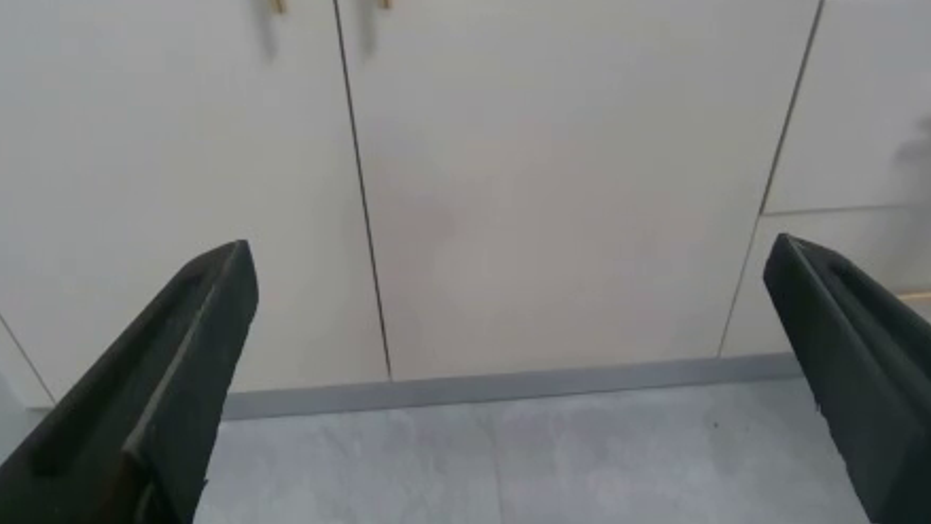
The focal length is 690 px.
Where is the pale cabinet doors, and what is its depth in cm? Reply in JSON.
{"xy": [573, 136], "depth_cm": 62.2}
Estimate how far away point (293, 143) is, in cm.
60.1
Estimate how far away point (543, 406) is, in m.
0.929
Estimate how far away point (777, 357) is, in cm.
90.6
